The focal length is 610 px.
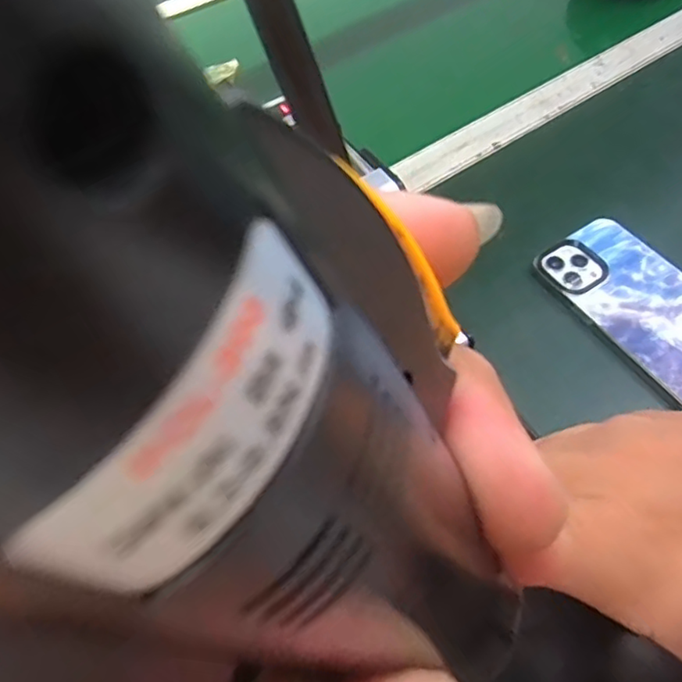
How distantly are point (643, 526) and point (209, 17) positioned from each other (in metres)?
1.026

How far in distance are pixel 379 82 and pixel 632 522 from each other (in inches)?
34.70

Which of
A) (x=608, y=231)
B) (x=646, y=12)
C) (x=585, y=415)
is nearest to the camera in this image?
(x=585, y=415)

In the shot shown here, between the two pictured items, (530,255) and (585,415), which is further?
(530,255)

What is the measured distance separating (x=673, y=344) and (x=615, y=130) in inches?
9.09

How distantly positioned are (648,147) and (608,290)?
0.553ft

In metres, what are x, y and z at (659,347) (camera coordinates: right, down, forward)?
(0.203, 0.000, 0.388)

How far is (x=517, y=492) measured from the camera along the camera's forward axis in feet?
0.291

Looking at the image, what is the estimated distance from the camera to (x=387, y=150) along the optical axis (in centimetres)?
98.1

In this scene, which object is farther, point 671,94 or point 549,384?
point 671,94

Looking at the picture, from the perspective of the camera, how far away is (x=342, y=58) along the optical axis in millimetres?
914

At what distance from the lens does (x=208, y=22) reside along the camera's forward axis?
956 millimetres

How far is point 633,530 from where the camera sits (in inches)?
6.75

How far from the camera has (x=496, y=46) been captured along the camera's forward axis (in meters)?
0.796

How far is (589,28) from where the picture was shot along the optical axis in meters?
0.692

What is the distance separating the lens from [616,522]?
174 mm

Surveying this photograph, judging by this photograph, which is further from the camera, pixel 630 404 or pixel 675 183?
pixel 675 183

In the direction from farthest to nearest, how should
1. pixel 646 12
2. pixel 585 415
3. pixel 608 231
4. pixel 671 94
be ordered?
pixel 646 12 → pixel 671 94 → pixel 608 231 → pixel 585 415

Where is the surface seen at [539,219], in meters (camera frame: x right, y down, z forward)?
(0.163, -0.102, 0.482)

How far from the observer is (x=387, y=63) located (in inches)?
35.36

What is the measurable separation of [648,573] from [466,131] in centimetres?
44.6

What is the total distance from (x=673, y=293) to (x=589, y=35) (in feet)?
1.525

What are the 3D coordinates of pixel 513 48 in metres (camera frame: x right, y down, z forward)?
(0.243, -0.411, 0.781)
